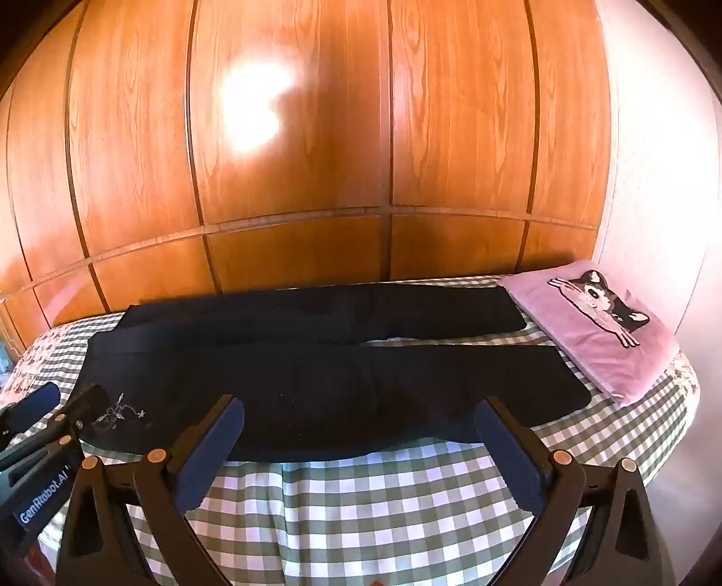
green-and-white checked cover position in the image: x=361, y=505
